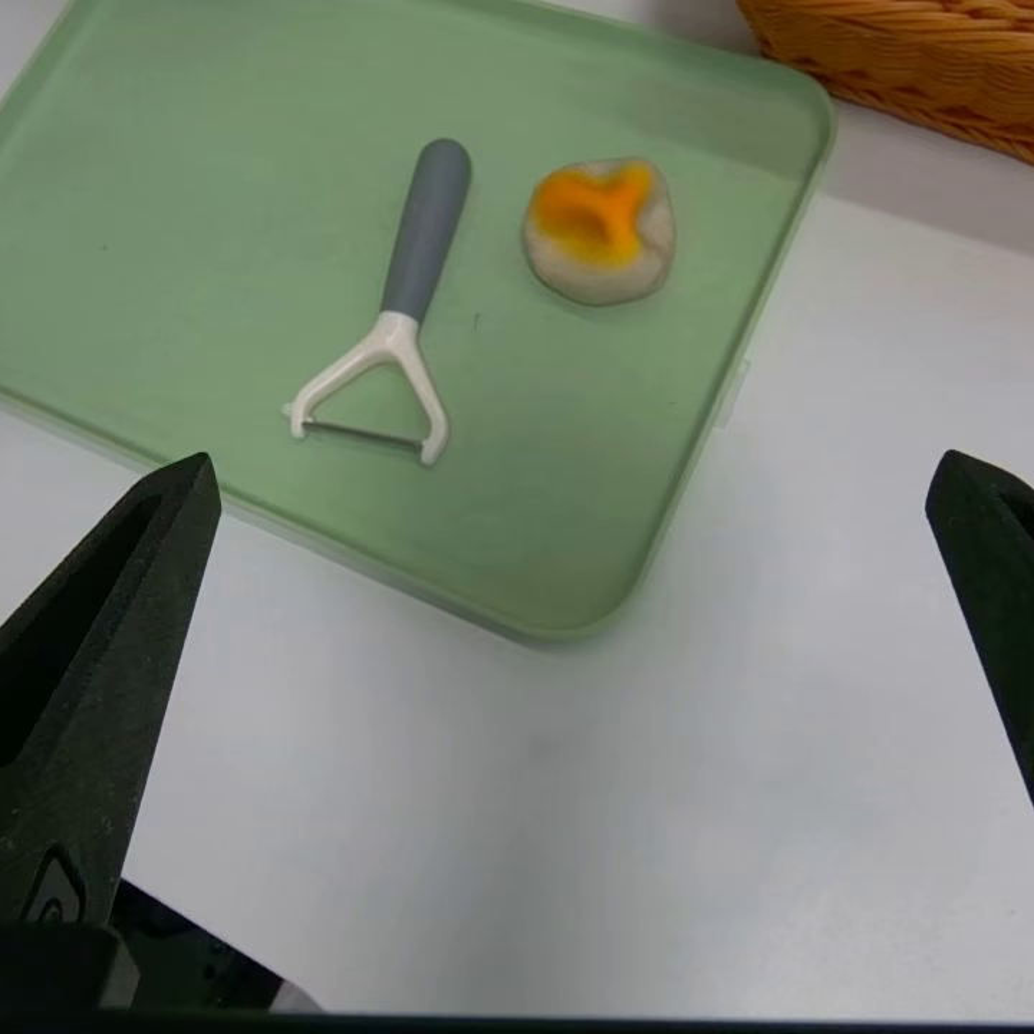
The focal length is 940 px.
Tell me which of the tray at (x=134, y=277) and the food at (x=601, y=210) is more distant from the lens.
the tray

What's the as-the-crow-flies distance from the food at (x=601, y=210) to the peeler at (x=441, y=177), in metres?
roughly 0.081 m

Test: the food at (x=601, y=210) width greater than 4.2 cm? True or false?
true

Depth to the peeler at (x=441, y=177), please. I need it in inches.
roughly 15.5 in

